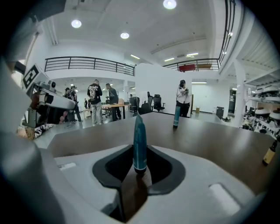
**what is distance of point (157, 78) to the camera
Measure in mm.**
Roughly 3548 millimetres.

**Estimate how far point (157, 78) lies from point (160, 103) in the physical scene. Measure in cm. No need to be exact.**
Just about 151 centimetres.

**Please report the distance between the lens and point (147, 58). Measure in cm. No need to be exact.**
Around 560 centimetres.

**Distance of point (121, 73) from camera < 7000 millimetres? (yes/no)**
yes

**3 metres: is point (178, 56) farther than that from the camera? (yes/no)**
yes

